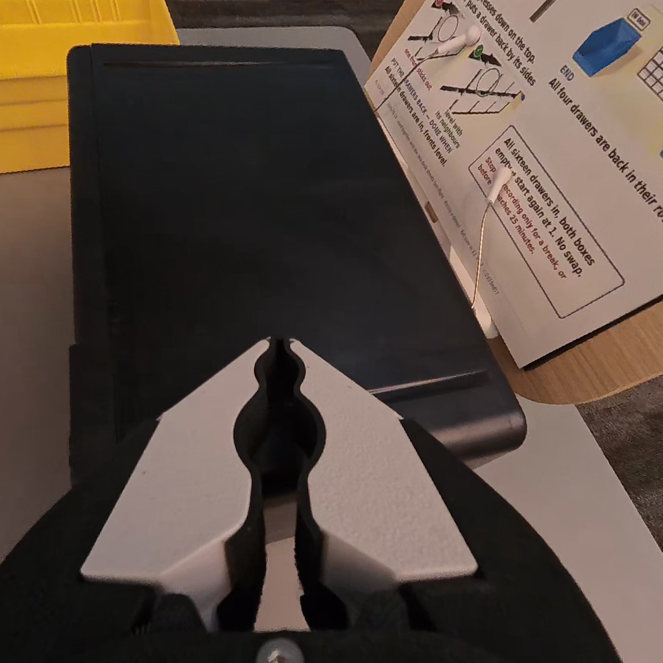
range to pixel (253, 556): 72 mm
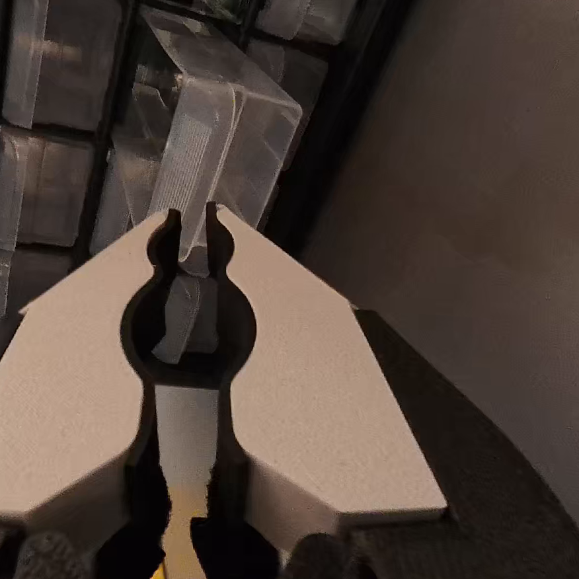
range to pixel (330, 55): 231 mm
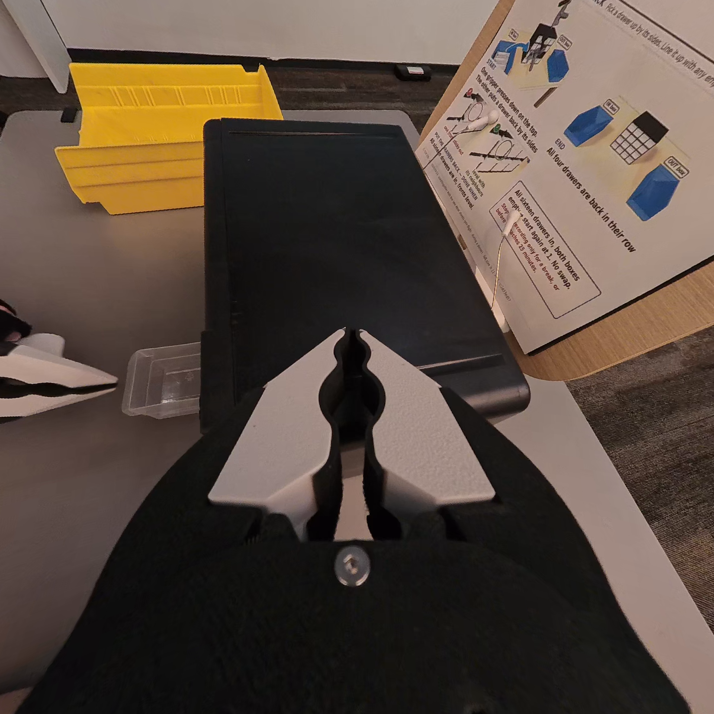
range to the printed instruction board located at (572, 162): 228 mm
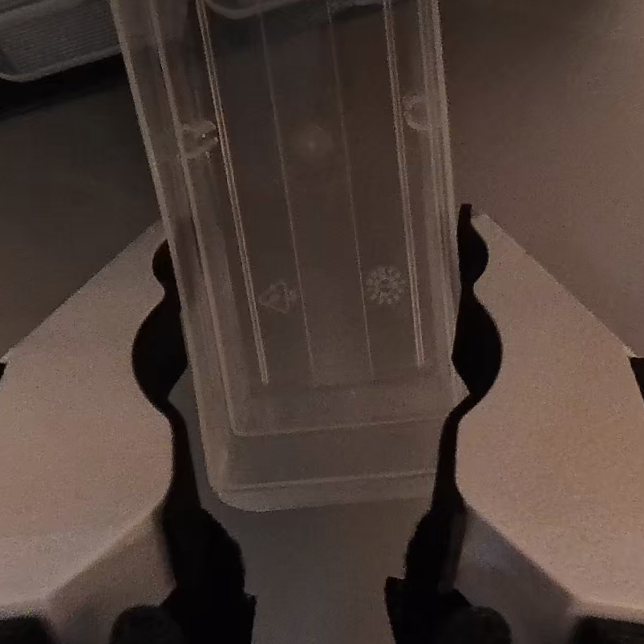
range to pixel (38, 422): 84 mm
